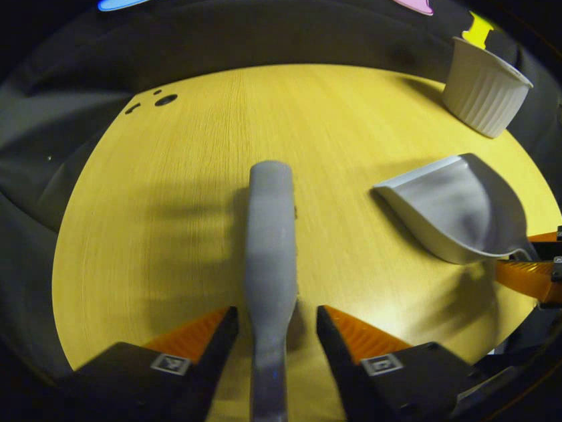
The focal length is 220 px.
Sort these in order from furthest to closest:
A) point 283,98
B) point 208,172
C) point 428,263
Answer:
point 283,98
point 208,172
point 428,263

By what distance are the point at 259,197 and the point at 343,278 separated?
10.5 cm

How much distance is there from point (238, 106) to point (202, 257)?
28.1cm

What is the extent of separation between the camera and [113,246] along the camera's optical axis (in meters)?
0.189

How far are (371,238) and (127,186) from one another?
30.3 cm

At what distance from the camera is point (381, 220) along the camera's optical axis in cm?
19.7

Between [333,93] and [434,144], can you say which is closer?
[434,144]

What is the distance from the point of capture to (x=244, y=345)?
0.458 feet

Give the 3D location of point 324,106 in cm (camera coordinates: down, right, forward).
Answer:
(-19.2, 7.1, 30.5)

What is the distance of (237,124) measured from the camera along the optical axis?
28.4 centimetres

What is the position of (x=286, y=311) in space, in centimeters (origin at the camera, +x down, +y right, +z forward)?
(6.8, 0.3, 11.5)

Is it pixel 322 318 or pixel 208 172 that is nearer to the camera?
pixel 322 318

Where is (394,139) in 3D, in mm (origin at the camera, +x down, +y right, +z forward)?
(-117, 163, 261)

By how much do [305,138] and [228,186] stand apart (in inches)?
4.86

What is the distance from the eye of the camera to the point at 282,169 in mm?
171

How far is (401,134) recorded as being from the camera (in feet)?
0.881

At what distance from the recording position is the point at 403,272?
16.7 cm

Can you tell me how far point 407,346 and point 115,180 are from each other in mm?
373

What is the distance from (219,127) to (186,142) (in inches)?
2.12

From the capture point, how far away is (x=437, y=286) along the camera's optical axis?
0.155 meters

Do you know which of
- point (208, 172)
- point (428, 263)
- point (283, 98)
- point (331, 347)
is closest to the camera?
point (331, 347)

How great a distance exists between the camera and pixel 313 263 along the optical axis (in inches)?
7.08

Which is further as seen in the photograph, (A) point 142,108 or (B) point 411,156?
(A) point 142,108
